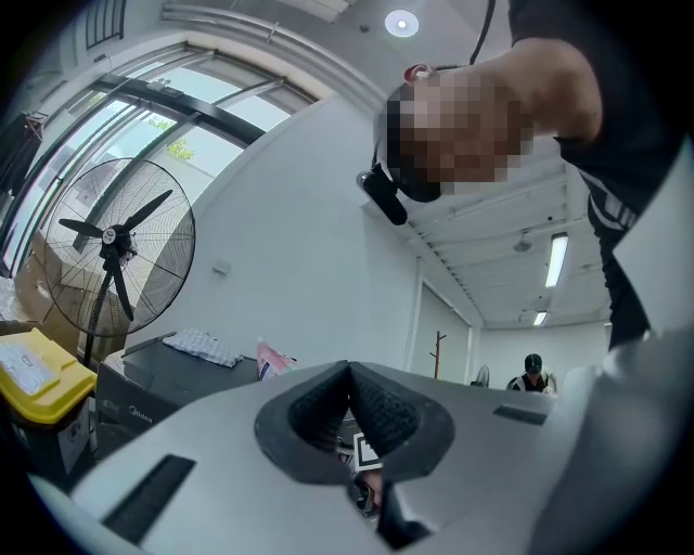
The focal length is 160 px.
### For this photo, is the spot at pixel x=483, y=186 or the spot at pixel x=268, y=285 closer to the camera?
It looks like the spot at pixel x=268, y=285 is nearer.

### The spot at pixel x=299, y=241 further away than the spot at pixel x=383, y=235?
No

### What's the spatial distance between the spot at pixel x=298, y=299 and the spot at pixel x=268, y=285? (in cm)
The distance is about 25 centimetres.

### What distance separates the spot at pixel x=252, y=338 from the camera? (in cm)
Depth: 95 centimetres.

### Along the viewing direction, how far away is the spot at pixel x=299, y=350? (in cm)
Depth: 113 centimetres.

### Find the distance between the spot at pixel x=298, y=299 and the camera. (in cm)
Maybe 119 centimetres.

